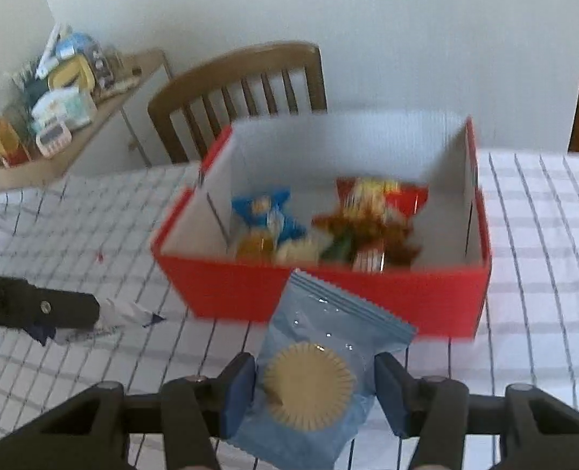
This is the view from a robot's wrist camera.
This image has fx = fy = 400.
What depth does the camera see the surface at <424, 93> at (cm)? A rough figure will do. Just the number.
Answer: 113
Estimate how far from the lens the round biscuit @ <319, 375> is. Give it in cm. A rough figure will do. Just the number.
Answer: 13
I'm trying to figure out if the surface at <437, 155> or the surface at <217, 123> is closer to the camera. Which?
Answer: surface at <437, 155>
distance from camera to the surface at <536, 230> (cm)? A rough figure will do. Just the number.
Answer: 39
